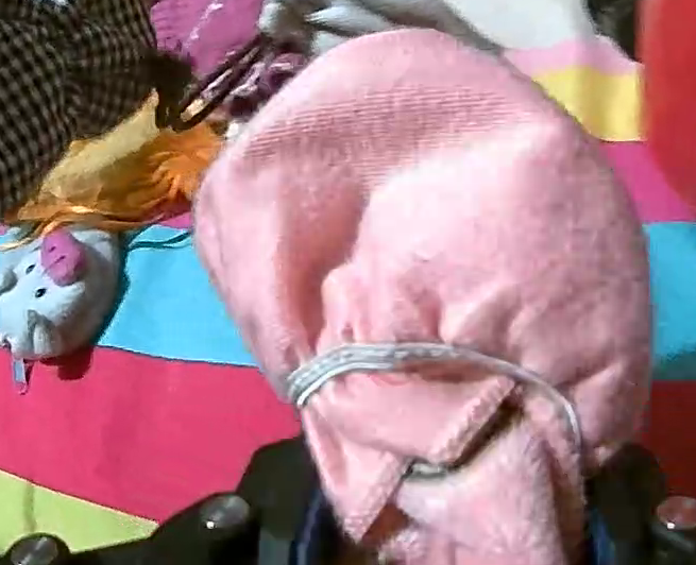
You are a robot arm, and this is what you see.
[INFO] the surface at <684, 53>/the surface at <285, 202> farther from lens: The surface at <684, 53>
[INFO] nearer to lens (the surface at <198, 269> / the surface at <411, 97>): The surface at <411, 97>
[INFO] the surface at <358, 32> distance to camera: 240 mm
